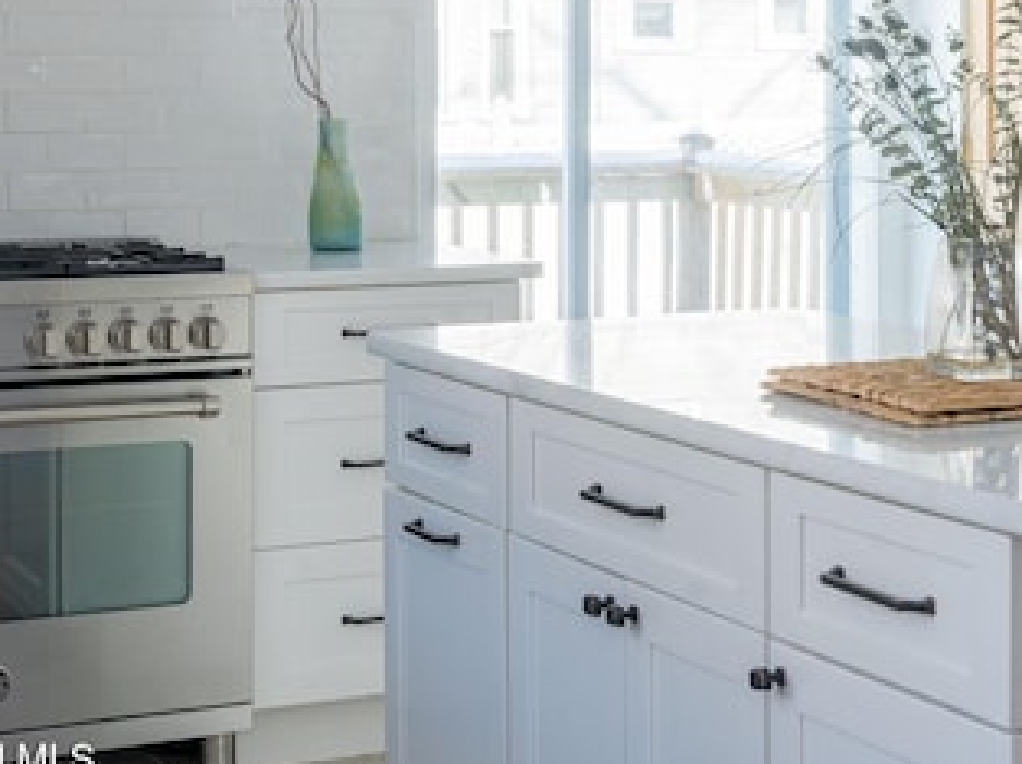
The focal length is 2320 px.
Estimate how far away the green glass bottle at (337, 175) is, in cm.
470.3
